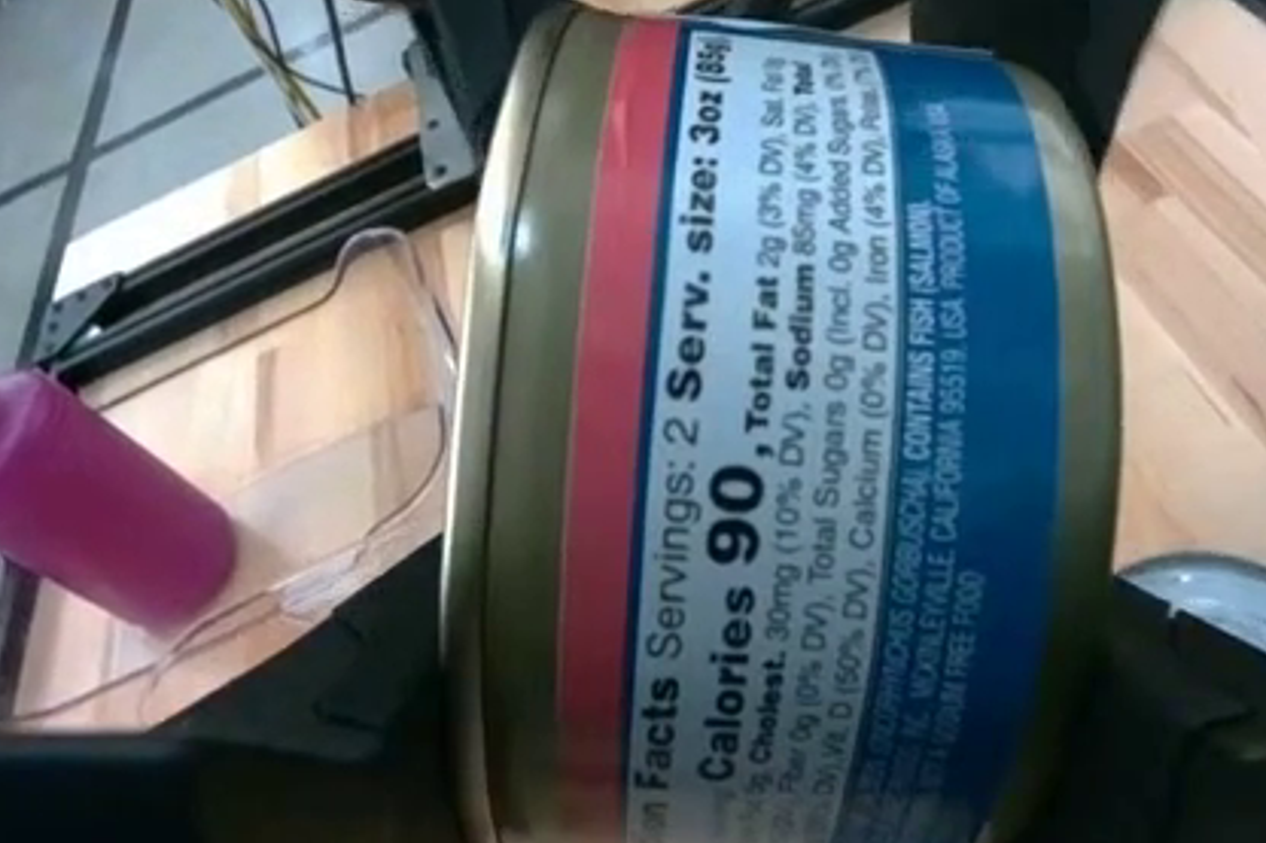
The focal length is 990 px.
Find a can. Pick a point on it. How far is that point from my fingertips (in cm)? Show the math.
Where the fingertips would meet: pixel (727, 524), depth ~ 11.0 cm
Can: pixel (780, 436), depth ~ 6.4 cm
Forward = object depth - fingertip depth = 6.4 - 11.0 = -4.6 cm
Right of the fingertips ~ -0.1 cm
Down from the fingertips ~ -1.4 cm
Straight-line distance = sqrt(forward**2 + right**2 + down**2) = sqrt((-4.6)**2 + (-0.1)**2 + (-1.4)**2) = 4.8 cm
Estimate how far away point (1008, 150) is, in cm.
7.5
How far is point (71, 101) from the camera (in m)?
3.240
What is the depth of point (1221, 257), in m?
0.419
